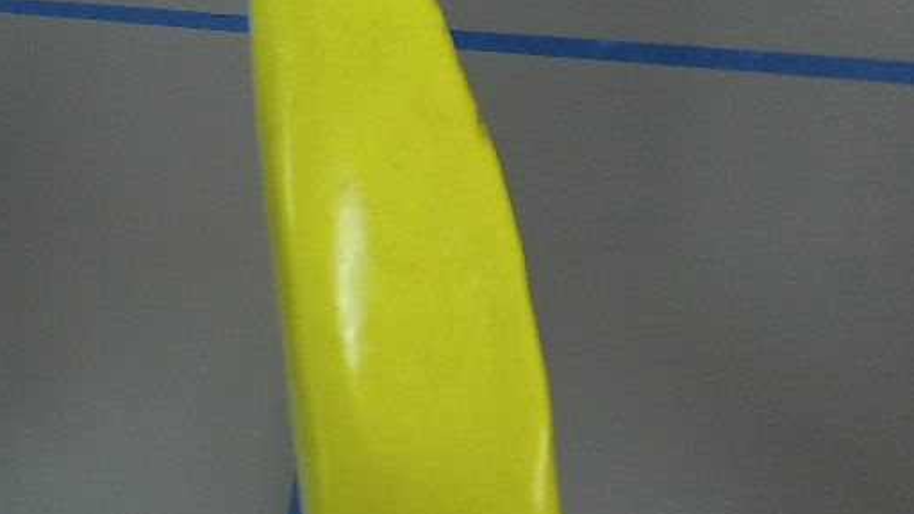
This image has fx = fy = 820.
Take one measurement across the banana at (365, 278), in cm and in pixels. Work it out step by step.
True span ≈ 4.0 cm
Opposite edges: (279, 289), (522, 260)
Span in pixels = √((522 − 279)² + (289 − 260)²) = 245 px
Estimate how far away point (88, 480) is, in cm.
50.7
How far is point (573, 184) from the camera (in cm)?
41.0
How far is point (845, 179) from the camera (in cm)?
36.9
